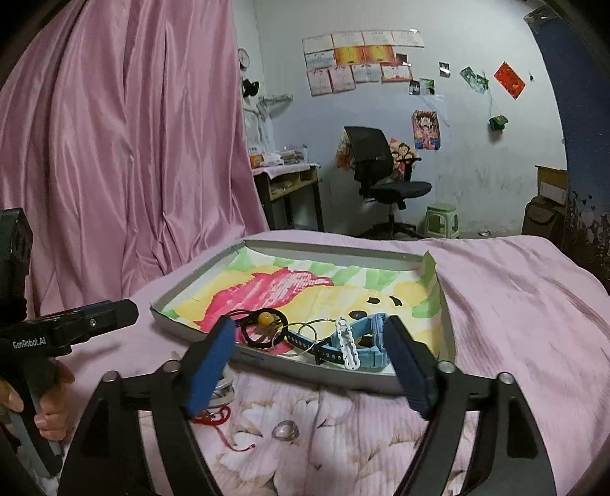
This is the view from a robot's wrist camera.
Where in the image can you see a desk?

290,183

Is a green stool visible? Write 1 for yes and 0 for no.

1

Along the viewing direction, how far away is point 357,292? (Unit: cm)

approximately 32.6 centimeters

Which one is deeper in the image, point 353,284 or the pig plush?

not in view

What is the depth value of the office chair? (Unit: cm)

approximately 168.2 centimeters

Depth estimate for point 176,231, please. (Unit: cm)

approximately 80.1 centimeters

